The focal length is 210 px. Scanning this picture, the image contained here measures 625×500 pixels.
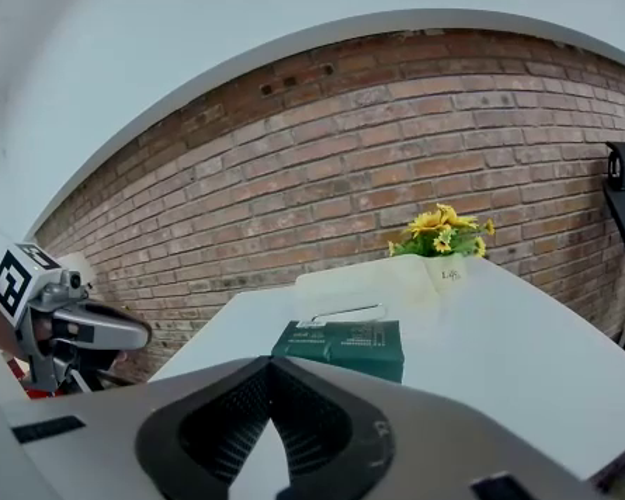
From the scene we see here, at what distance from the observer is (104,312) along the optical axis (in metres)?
0.18

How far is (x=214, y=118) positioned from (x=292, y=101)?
0.875ft

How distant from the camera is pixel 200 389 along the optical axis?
2.42 inches

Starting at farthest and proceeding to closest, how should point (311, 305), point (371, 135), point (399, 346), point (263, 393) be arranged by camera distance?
1. point (371, 135)
2. point (311, 305)
3. point (399, 346)
4. point (263, 393)

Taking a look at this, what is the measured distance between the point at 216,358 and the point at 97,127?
0.95m

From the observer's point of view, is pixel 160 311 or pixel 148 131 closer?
pixel 148 131

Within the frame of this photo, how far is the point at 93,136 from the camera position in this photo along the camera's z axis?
0.51m

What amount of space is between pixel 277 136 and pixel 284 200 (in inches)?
7.63

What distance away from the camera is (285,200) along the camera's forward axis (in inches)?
25.02

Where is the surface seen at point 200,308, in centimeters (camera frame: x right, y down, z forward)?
(-45.7, 24.1, 77.4)

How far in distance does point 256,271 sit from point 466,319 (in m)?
0.59

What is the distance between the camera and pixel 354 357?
0.22 meters

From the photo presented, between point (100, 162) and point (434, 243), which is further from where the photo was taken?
point (100, 162)

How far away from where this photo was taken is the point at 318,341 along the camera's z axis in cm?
24.8

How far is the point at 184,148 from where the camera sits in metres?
0.63

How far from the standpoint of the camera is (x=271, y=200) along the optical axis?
0.64 metres

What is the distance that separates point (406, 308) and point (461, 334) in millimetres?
105

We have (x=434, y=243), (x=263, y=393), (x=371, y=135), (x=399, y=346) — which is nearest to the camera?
(x=263, y=393)

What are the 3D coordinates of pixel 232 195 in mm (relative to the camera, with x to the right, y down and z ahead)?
(-257, -180, 651)

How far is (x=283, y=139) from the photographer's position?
59.5 centimetres

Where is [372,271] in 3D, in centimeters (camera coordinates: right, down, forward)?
(11.4, 4.0, 40.1)

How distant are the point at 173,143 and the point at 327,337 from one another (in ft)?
2.67

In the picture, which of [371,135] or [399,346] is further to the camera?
[371,135]
